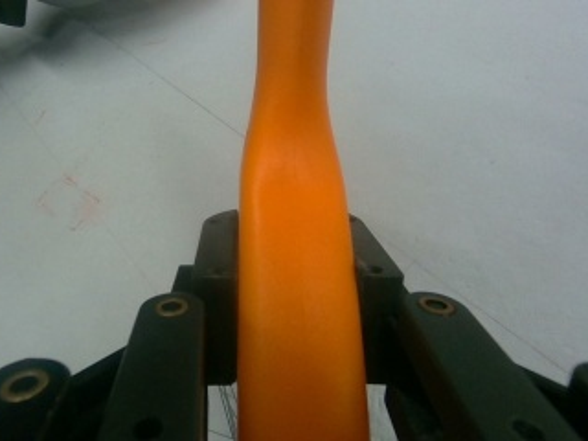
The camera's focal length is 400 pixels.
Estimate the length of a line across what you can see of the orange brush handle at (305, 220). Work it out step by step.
True size ≈ 2.2 cm
Edge pixels: (241, 222), (347, 219)
Size in pixels = √((347 - 241)² + (222 - 219)²) = 106 px
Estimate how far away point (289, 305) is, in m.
0.073
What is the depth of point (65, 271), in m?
0.220
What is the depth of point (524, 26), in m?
0.209
